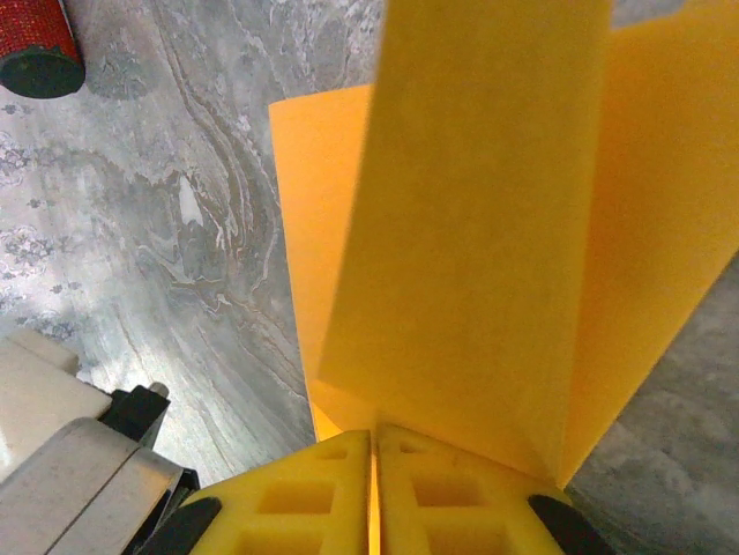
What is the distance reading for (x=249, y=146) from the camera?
0.116 metres

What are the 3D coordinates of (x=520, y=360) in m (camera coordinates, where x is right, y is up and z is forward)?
(0.021, -0.012, 0.064)

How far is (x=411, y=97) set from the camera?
0.216 ft

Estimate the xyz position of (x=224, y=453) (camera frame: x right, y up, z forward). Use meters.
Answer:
(-0.065, -0.078, 0.200)

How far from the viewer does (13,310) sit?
1.908 feet

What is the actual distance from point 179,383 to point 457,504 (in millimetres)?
197

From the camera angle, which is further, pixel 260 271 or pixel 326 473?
pixel 260 271

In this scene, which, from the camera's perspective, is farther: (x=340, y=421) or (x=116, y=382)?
(x=116, y=382)

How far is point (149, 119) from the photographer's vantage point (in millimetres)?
174

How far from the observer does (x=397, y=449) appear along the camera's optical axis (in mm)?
79

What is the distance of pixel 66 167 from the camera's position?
1.222 feet

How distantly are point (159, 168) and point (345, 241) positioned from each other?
0.415 feet

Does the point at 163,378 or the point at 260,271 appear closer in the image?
the point at 260,271

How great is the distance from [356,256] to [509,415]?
37 mm

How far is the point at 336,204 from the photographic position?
8.8 centimetres

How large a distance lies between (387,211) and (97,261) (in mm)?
358

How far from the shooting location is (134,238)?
0.237 metres

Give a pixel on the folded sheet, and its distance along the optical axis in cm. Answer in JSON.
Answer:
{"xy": [485, 231], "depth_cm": 6.2}
